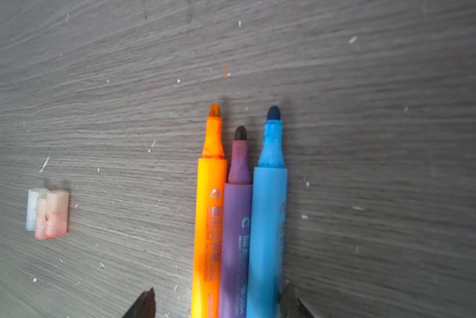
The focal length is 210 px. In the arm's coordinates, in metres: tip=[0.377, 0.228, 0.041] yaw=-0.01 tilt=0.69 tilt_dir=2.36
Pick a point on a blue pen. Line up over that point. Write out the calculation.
Blue pen: pixel (269, 173)
Spot straight below the gripper: (228, 290)
Gap right in the picture ~ 0.020 m
Gap up in the picture ~ 0.052 m
Picture right, in the arm's axes = (cos(yaw), sin(yaw)) = (cos(-0.01), sin(-0.01)) = (1.000, -0.010)
Picture up, in the arm's axes = (-sin(yaw), cos(yaw)) = (0.010, 1.000)
Move = gap right * picture right + gap up * picture up = 0.020 * (1.000, -0.010) + 0.052 * (0.010, 1.000) = (0.021, 0.052) m
New position = tip + move = (0.377, 0.228) + (0.021, 0.052) = (0.398, 0.280) m
Length of the move = sqrt(0.021**2 + 0.052**2) = 0.056 m
Lined up before the move (within 0.02 m)? 0.056 >= 0.02, so no
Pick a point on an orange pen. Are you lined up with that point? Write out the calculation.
Orange pen: pixel (211, 164)
Spot straight below the gripper: (228, 290)
Gap right in the picture ~ -0.009 m
Gap up in the picture ~ 0.057 m
Picture right, in the arm's axes = (cos(yaw), sin(yaw)) = (cos(-0.01), sin(-0.01)) = (1.000, -0.010)
Picture up, in the arm's axes = (-sin(yaw), cos(yaw)) = (0.010, 1.000)
Move = gap right * picture right + gap up * picture up = -0.009 * (1.000, -0.010) + 0.057 * (0.010, 1.000) = (-0.008, 0.057) m
New position = tip + move = (0.377, 0.228) + (-0.008, 0.057) = (0.369, 0.285) m
Length of the move = sqrt((-0.008)**2 + 0.057**2) = 0.058 m
Lined up (within 0.02 m)? 0.058 >= 0.02, so no
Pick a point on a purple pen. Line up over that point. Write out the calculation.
Purple pen: pixel (237, 193)
Spot straight below the gripper: (228, 290)
Gap right in the picture ~ 0.006 m
Gap up in the picture ~ 0.044 m
Picture right, in the arm's axes = (cos(yaw), sin(yaw)) = (cos(-0.01), sin(-0.01)) = (1.000, -0.010)
Picture up, in the arm's axes = (-sin(yaw), cos(yaw)) = (0.010, 1.000)
Move = gap right * picture right + gap up * picture up = 0.006 * (1.000, -0.010) + 0.044 * (0.010, 1.000) = (0.006, 0.044) m
New position = tip + move = (0.377, 0.228) + (0.006, 0.044) = (0.383, 0.272) m
Length of the move = sqrt(0.006**2 + 0.044**2) = 0.044 m
Lined up before the move (within 0.02 m)? 0.044 >= 0.02, so no
